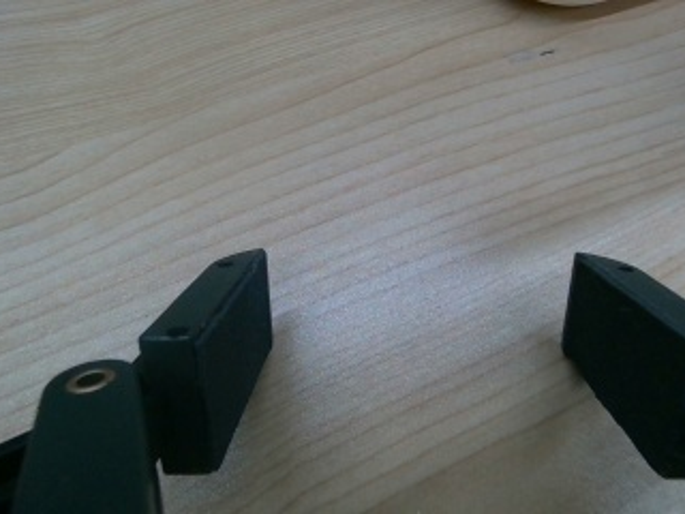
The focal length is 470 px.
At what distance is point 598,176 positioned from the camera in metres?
0.127

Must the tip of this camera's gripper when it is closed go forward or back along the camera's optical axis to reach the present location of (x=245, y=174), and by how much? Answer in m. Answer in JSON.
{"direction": "forward", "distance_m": 0.020}

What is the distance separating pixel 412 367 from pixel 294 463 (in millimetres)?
32

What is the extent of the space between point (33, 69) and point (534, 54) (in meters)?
0.165

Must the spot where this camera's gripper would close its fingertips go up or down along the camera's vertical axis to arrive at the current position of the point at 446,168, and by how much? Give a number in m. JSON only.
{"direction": "up", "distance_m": 0.033}

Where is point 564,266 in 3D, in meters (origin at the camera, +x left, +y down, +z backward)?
(-0.056, 0.002, -0.114)

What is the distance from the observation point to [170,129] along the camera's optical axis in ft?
0.464

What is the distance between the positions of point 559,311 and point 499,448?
0.036 m

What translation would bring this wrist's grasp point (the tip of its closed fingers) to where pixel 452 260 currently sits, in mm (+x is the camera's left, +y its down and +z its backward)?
(-10, -7, -4)

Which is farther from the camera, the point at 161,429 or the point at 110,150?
the point at 110,150

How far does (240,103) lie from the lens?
14.6 centimetres

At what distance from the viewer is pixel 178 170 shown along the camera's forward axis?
5.28 inches

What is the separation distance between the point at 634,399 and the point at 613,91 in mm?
113

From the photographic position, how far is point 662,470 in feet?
0.209

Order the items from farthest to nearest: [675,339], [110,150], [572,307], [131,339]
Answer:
[110,150] → [131,339] → [572,307] → [675,339]

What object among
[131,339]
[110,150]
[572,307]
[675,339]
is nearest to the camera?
[675,339]

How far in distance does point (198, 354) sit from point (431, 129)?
101 millimetres

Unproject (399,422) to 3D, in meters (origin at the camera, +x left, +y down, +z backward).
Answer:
(-0.012, 0.036, -0.099)

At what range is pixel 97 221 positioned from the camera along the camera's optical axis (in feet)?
0.416

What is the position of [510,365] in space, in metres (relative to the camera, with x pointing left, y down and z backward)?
(-0.038, 0.025, -0.103)

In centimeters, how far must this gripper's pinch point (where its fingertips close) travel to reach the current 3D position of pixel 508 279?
2.4

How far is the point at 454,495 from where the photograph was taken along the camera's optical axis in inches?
3.60

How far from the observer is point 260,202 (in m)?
0.128

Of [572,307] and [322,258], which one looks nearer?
[572,307]

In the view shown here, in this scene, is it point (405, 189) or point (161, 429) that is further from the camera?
point (405, 189)

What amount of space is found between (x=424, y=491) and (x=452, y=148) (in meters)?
0.090

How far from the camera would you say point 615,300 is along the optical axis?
7.2cm
